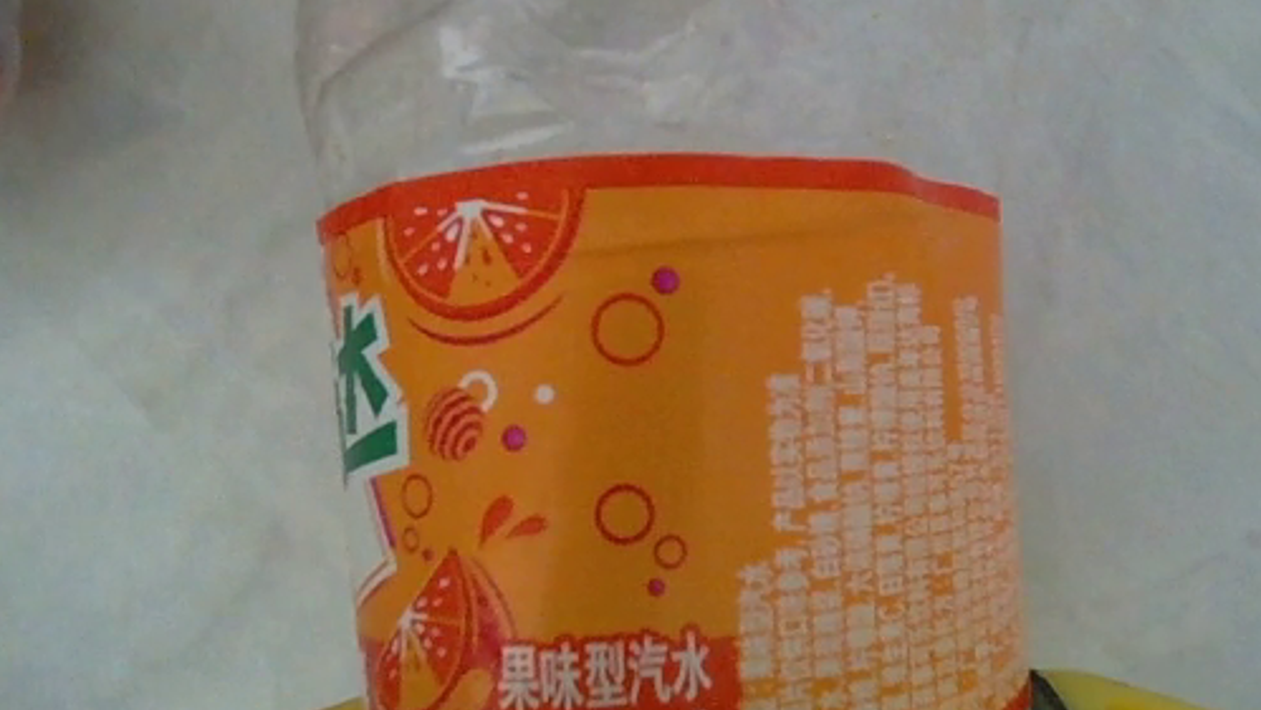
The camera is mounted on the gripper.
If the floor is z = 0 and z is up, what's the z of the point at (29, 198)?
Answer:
Approx. 0.0 in
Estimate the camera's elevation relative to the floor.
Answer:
Approx. 4.6 in
